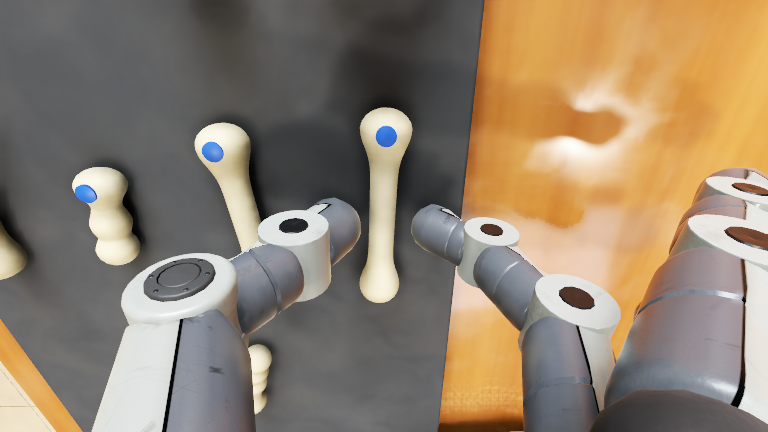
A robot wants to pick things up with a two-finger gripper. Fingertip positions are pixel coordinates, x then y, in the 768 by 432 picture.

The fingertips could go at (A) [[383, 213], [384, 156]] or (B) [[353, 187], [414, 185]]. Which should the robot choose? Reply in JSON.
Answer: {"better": "B", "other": "too_narrow"}

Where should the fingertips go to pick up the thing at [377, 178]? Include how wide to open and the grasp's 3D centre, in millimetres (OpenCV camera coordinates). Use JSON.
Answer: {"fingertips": [[345, 206], [416, 208]], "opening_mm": 34, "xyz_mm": [-1, -4, 169]}

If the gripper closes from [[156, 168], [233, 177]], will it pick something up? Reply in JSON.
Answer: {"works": false, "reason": "misses"}

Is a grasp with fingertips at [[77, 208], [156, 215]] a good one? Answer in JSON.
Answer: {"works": true}

